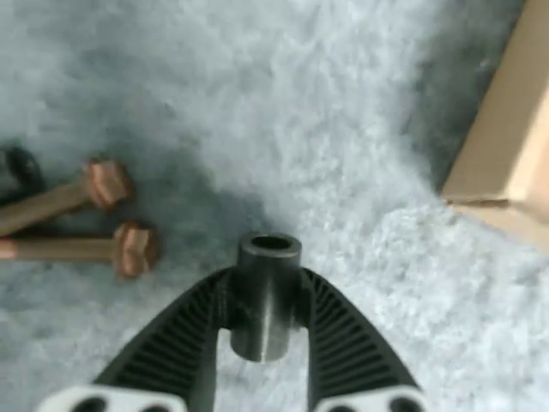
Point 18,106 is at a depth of 133 mm.
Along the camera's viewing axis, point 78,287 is 137 mm out.
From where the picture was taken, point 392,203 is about 135 mm away.
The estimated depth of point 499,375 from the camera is 138 mm.
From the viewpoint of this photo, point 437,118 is 133 mm away.
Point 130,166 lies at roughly 134 mm from the camera.
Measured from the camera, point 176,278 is 137 mm away.
